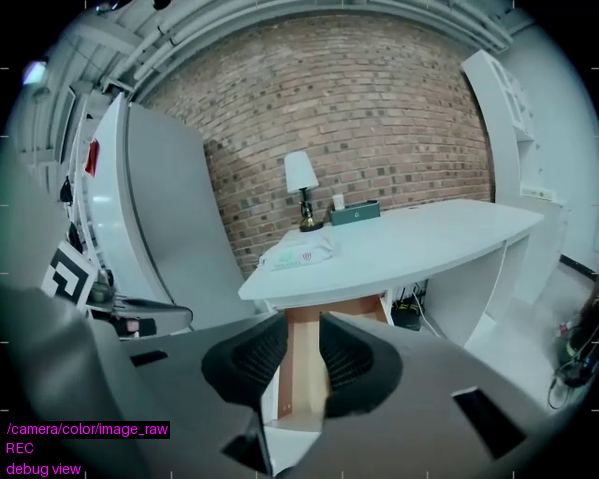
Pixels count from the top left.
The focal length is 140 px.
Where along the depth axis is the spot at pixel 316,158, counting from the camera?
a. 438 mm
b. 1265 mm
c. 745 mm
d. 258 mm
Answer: c. 745 mm
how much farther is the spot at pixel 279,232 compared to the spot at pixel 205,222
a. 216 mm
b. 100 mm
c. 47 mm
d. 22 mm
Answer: a. 216 mm
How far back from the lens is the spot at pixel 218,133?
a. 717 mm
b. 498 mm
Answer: a. 717 mm
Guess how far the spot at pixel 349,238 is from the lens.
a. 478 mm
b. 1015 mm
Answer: a. 478 mm
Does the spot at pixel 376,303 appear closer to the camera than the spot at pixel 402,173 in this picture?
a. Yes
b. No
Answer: a. Yes
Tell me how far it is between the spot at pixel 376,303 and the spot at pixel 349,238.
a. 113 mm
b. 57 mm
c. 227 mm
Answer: c. 227 mm
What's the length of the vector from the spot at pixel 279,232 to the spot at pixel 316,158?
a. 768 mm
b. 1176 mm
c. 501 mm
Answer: c. 501 mm
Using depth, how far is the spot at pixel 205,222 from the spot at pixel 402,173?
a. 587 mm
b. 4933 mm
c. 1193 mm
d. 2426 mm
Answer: c. 1193 mm
